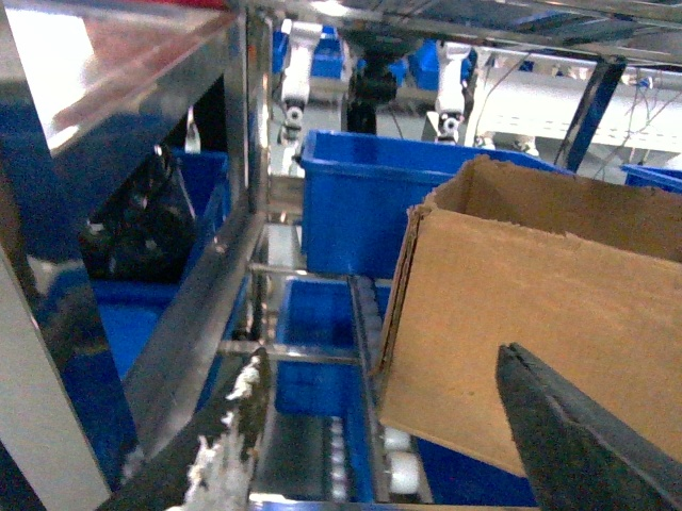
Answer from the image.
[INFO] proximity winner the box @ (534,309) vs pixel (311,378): the box @ (534,309)
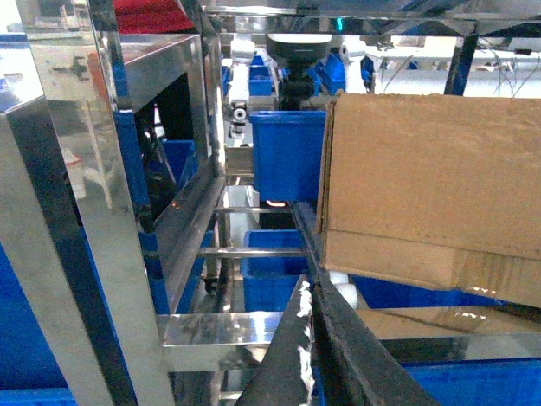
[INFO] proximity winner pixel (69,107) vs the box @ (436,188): pixel (69,107)
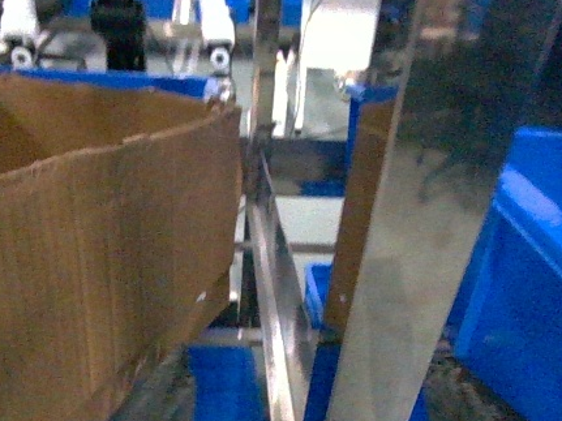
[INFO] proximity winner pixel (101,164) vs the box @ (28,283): the box @ (28,283)
